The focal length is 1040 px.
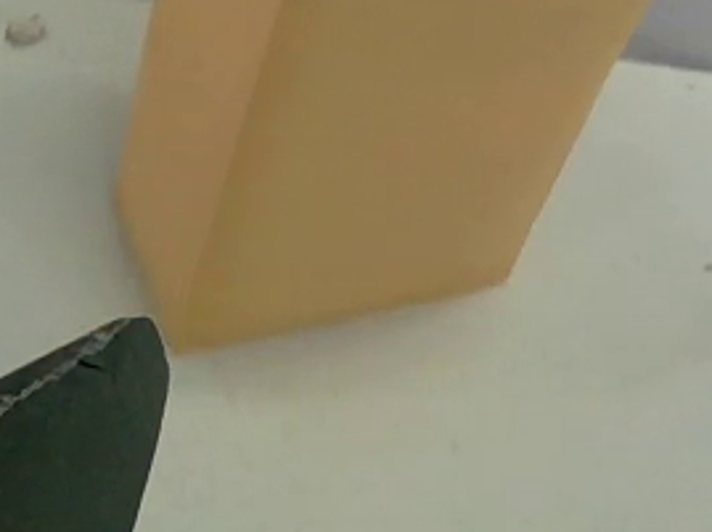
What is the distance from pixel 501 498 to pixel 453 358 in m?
0.09

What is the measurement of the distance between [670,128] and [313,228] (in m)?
0.40

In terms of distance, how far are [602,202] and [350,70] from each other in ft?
1.10

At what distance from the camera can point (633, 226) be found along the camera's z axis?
700 millimetres

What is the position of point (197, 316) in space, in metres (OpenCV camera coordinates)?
(-0.077, 0.025, 0.527)

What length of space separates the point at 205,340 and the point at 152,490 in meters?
0.08

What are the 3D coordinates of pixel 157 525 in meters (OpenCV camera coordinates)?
(-0.088, 0.117, 0.488)

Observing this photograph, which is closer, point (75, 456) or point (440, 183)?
point (75, 456)

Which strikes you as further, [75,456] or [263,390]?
[263,390]

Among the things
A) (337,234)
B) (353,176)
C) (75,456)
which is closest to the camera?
(75,456)

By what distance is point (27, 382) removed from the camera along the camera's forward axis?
12.2 cm

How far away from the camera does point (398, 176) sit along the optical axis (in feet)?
1.61

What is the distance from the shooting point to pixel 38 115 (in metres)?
0.63

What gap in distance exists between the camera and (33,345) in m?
0.53

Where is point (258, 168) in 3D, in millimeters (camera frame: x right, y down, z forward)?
(-41, -42, 455)

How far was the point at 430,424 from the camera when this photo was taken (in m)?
0.56

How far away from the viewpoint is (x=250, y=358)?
0.56 meters

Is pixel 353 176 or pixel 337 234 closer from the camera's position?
pixel 353 176

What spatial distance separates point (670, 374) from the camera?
0.62 meters

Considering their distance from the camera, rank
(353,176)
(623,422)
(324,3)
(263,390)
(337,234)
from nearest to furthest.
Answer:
(324,3)
(353,176)
(337,234)
(263,390)
(623,422)

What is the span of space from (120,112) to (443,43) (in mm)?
286

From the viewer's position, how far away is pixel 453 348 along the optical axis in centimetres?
59.4

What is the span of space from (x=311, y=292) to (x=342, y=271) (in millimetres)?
20
